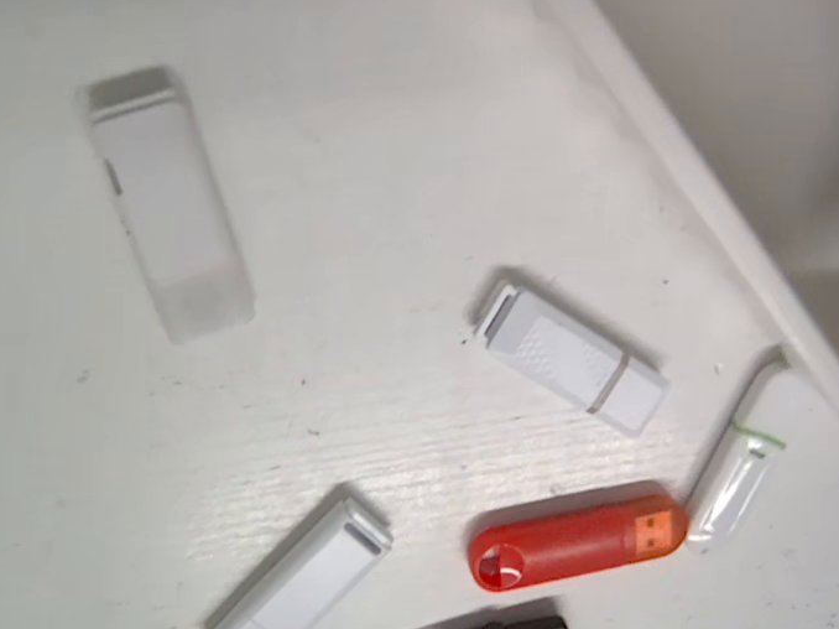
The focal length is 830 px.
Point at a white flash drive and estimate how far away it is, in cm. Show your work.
Location: (540, 339)
Opposite edges: (488, 306), (655, 412)
Span in pixels = √((655 − 488)² + (412 − 306)²) = 198 px
True span ≈ 5.5 cm
Distance from the camera = focal length × true span / span in pixels = 830 × 5.5 / 198 = 23.1 cm
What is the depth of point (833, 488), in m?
0.256
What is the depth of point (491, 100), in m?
0.197
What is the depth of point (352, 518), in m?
0.221
